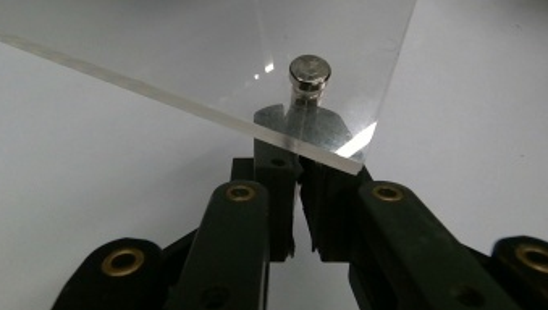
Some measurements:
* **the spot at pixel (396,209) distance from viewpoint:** 70mm
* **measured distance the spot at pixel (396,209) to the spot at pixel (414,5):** 171mm
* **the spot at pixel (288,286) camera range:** 116mm
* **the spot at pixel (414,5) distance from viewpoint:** 199mm
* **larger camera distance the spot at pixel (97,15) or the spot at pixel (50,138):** the spot at pixel (97,15)
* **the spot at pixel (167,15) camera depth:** 158mm
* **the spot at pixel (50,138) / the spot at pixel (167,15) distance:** 75mm
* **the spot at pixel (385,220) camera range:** 67mm
